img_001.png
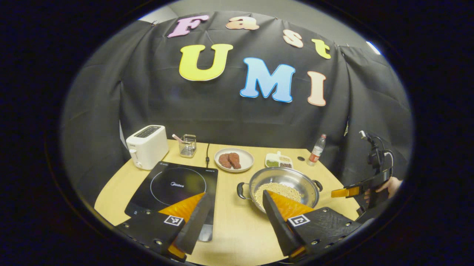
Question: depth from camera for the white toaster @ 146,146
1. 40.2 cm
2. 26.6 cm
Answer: 1

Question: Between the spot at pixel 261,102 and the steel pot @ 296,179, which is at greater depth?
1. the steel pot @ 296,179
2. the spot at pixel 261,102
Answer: 2

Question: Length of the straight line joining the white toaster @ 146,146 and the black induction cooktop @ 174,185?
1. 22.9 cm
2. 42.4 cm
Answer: 1

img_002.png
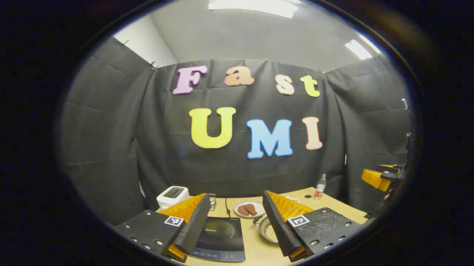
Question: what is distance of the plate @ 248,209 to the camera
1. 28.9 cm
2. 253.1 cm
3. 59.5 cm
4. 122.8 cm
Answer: 3

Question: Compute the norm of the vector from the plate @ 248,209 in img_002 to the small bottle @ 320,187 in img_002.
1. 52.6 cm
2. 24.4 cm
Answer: 1

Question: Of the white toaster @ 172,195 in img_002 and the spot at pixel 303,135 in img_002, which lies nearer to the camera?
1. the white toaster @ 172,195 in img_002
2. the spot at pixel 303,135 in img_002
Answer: 1

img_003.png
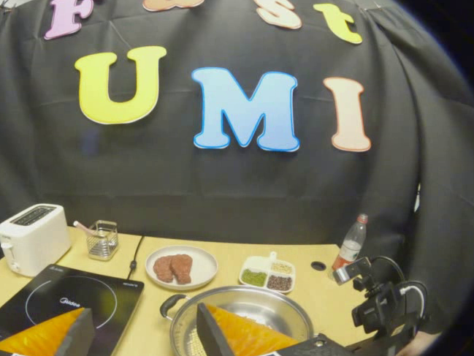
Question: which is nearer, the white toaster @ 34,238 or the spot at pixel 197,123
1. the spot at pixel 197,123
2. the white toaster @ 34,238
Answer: 2

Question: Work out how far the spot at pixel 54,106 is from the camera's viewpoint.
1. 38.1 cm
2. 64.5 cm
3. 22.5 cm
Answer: 2

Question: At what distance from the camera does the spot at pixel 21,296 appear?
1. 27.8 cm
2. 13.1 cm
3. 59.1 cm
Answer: 1

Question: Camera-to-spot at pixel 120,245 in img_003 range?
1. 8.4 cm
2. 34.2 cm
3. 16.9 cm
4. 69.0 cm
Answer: 4

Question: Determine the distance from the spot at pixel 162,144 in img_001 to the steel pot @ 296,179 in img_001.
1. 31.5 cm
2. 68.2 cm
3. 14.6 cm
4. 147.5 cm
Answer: 2

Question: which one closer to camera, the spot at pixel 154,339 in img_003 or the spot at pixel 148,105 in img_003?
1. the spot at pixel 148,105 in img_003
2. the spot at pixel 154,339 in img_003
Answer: 2

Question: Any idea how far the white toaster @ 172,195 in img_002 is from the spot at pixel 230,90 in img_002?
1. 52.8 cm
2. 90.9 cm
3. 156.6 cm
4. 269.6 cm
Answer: 2

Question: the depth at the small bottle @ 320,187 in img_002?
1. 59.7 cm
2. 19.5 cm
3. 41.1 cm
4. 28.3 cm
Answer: 1

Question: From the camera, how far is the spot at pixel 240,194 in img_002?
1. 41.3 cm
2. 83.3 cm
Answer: 2

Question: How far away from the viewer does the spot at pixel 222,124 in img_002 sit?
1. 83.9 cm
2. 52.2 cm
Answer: 1

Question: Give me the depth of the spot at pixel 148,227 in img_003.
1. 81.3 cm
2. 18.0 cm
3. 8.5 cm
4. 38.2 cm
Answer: 1

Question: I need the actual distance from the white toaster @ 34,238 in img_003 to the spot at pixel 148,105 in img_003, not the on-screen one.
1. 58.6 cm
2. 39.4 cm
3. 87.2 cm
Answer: 1

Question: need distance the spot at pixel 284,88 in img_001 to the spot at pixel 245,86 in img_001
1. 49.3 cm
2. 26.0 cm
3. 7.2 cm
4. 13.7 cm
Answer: 2

